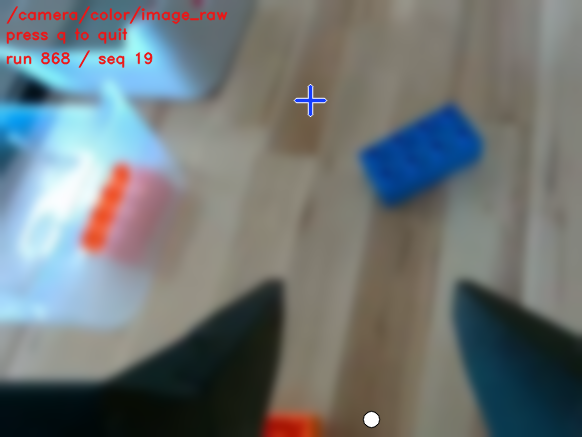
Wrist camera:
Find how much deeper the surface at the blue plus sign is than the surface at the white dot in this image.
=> ~9.5 cm
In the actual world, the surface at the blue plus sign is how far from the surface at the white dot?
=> ~20.9 cm
